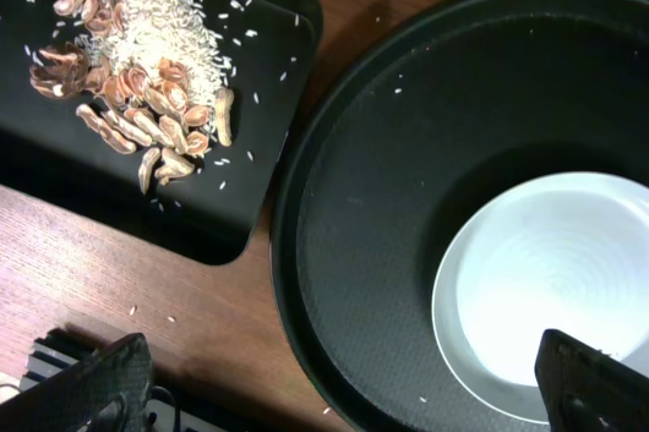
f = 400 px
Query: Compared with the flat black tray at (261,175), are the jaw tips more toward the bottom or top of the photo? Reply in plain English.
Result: The jaw tips are nearer the bottom of the photo than the flat black tray at (261,175).
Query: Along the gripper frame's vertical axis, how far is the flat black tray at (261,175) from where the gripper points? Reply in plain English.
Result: The up/down offset of the flat black tray at (261,175) from the tool axis, in the tool frame, is 1.3 inches down.
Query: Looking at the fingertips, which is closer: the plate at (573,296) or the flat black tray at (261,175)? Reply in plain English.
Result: Of the flat black tray at (261,175) and the plate at (573,296), the fingertips are closer to the flat black tray.
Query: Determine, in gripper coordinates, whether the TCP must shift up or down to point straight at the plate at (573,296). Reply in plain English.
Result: In the tool frame, the vertical direction toward the plate at (573,296) is down.
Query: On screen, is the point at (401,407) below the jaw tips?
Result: Yes.
